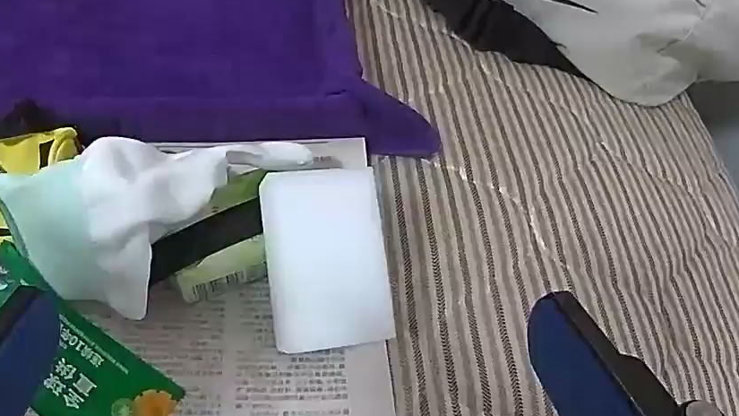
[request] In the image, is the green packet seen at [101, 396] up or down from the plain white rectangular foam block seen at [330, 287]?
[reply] Down
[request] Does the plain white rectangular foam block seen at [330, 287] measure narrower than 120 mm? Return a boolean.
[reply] True
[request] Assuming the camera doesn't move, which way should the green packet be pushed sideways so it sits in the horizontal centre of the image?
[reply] Right
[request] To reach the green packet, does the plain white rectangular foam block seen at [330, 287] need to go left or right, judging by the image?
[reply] Left
